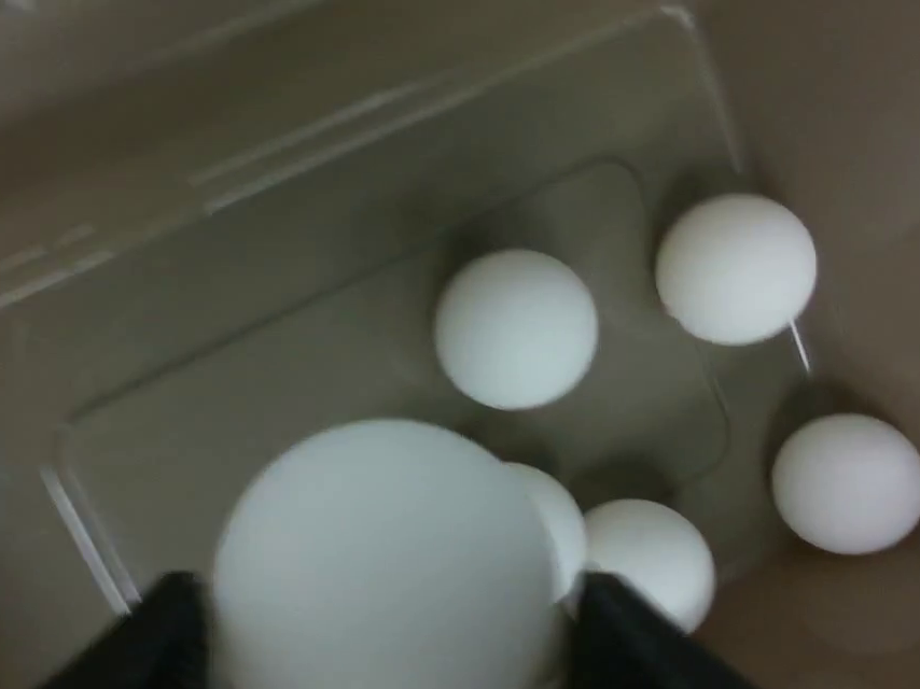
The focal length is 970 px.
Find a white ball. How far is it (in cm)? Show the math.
Location: (518, 310)
Endpoints: (436, 345), (596, 313)
Span in the image = √((596 − 436)² + (345 − 313)²) = 163 px
Actual span ≈ 3.9 cm
Depth = focal length × actual span ÷ span in the image = 970 × 3.9 ÷ 163 = 23.2 cm
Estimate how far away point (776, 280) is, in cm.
24.9
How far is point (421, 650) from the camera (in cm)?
10.1
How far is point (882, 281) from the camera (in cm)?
25.6
